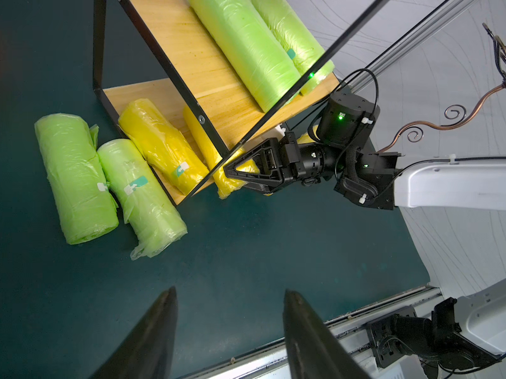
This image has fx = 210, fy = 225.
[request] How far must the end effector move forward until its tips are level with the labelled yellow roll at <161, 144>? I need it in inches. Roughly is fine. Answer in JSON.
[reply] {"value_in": 8}
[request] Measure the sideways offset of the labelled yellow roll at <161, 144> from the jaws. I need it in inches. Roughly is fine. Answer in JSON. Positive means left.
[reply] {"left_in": 4}
